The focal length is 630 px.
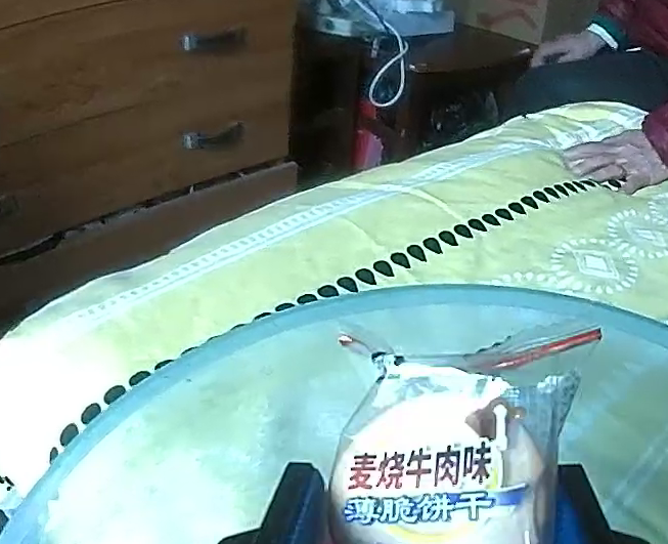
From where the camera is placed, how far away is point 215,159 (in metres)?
1.067

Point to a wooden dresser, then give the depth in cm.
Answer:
(78,51), 80.7 cm

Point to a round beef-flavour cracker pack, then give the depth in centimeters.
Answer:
[436, 492], 10.3 centimeters

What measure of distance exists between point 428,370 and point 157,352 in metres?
0.283

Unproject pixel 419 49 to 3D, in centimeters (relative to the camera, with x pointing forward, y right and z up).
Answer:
(125.5, 16.8, 46.9)

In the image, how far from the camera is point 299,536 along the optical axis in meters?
0.092

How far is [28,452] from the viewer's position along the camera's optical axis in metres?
0.363

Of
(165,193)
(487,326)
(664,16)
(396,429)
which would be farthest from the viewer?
(165,193)

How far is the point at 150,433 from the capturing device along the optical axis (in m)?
0.191

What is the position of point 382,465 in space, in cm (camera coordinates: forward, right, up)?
(10.9, 0.8, -3.5)

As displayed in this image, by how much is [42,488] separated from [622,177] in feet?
1.990

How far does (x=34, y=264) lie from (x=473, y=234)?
2.369 feet

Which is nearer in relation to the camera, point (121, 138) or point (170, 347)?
point (170, 347)

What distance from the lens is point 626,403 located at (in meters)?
0.234

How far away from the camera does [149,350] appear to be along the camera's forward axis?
37.3cm

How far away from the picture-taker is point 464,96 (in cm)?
128.4

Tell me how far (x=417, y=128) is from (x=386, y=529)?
121.6 cm

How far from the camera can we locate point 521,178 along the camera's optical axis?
56.0 centimetres

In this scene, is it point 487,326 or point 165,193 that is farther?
point 165,193
